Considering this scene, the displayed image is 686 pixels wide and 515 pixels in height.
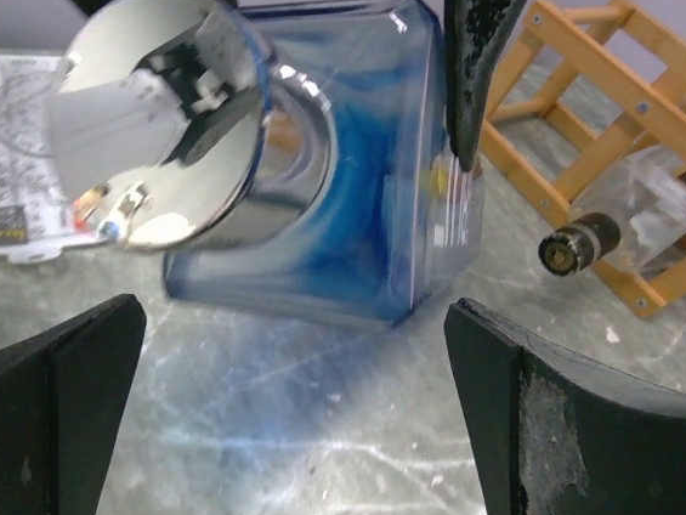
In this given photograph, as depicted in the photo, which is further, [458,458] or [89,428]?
[458,458]

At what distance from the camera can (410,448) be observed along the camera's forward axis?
0.286 m

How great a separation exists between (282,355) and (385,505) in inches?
3.63

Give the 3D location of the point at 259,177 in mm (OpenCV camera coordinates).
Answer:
(-12, -11, 73)

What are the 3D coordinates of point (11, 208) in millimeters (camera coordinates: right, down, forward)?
(-188, -28, 286)

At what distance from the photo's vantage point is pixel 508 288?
0.384 m

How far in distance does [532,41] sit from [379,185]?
38.2cm

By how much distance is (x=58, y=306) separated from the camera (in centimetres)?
26.7

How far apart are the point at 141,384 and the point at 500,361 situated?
0.204 m

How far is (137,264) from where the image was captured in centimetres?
29.8

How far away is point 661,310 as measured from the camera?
16.71 inches

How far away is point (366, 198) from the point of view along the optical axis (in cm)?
9.4

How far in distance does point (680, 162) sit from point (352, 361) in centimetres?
26.6

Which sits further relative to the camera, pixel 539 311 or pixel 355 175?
pixel 539 311

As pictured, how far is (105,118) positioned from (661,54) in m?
0.499

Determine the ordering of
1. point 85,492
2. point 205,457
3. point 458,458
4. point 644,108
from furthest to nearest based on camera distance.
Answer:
point 644,108
point 458,458
point 205,457
point 85,492

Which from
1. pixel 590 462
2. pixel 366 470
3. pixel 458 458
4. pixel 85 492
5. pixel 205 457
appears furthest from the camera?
pixel 458 458

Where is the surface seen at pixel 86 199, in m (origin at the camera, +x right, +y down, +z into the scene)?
(-0.040, -0.009, 0.079)

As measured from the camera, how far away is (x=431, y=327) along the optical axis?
34.0 cm

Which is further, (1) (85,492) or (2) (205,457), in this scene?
(2) (205,457)

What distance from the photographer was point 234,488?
0.244 m

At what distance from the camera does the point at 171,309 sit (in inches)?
11.34

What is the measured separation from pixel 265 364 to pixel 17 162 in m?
0.195
